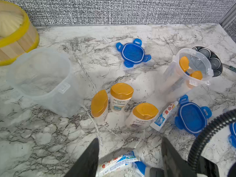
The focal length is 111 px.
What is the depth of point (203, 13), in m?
0.544
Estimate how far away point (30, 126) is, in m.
0.234
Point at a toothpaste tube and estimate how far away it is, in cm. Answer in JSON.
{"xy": [116, 162], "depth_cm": 22.1}
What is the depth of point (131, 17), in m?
0.459
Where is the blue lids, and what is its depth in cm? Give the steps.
Location: (190, 118)
Endpoints: (183, 129), (197, 104)
Span in pixels = √((197 − 183)² + (129 − 104)²) = 29 px
True span ≈ 8.5 cm
Distance from the camera = focal length × true span / span in pixels = 111 × 8.5 / 29 = 32.5 cm
